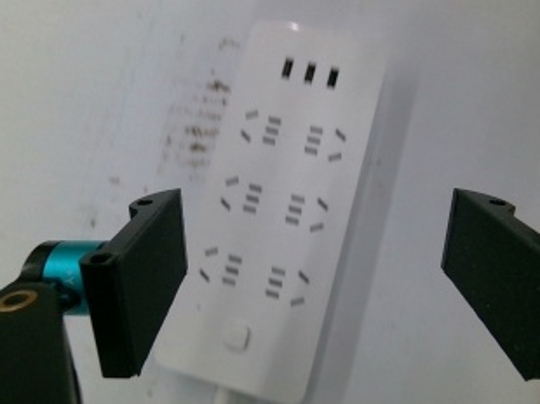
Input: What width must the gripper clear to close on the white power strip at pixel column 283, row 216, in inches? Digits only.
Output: 3.3
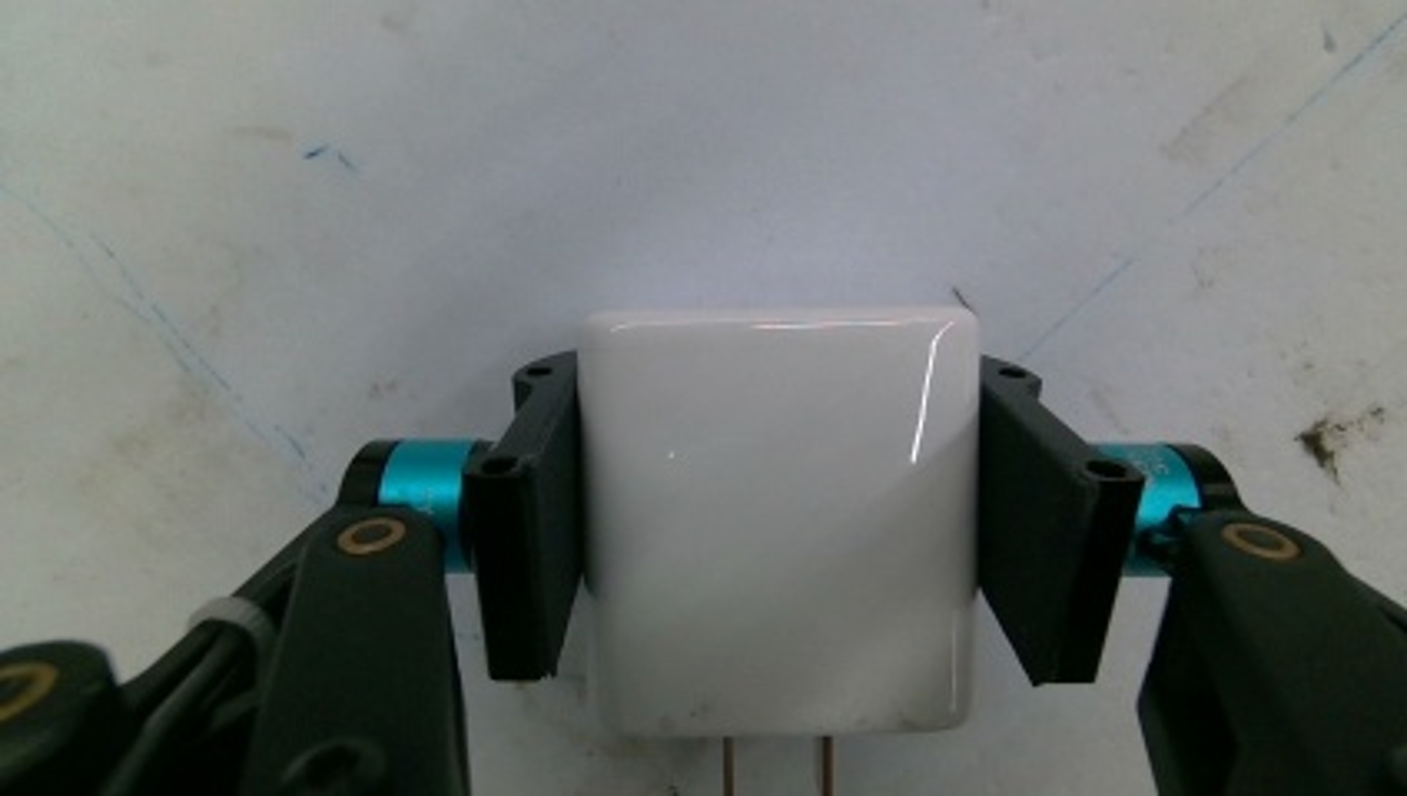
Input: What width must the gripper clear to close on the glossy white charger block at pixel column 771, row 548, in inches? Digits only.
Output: 1.5
